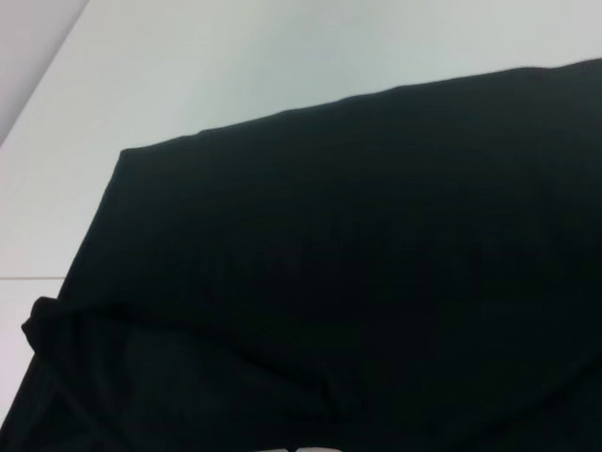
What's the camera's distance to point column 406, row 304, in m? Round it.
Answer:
roughly 0.40 m
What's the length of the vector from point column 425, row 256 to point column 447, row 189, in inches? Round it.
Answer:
roughly 2 in
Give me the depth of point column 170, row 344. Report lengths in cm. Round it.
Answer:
roughly 48 cm
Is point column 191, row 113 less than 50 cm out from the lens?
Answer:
no
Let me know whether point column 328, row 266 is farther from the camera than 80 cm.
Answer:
no
